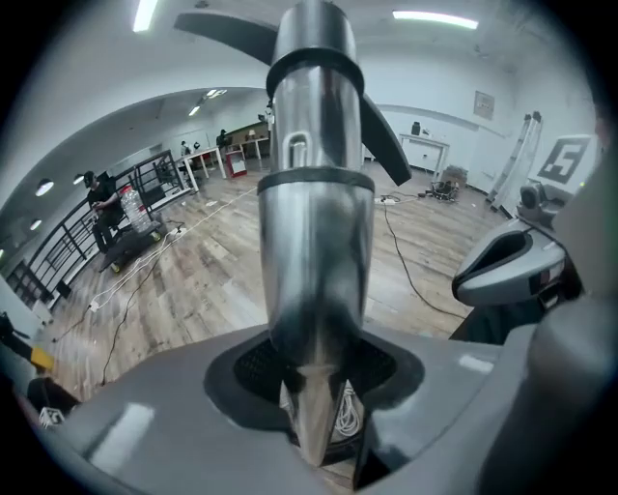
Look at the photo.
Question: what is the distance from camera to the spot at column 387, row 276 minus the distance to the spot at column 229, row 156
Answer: -1.71 m.

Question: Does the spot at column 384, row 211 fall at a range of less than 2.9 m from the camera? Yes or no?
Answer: Yes

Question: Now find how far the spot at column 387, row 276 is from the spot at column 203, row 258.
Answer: Estimated: 1.23 m.

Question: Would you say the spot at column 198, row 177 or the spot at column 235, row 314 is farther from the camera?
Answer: It's the spot at column 198, row 177.

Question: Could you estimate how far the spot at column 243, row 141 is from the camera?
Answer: The depth is 5.11 m.

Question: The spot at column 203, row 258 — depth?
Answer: 0.93 m.

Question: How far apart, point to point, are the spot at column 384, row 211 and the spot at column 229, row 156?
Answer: Approximately 3.05 m.

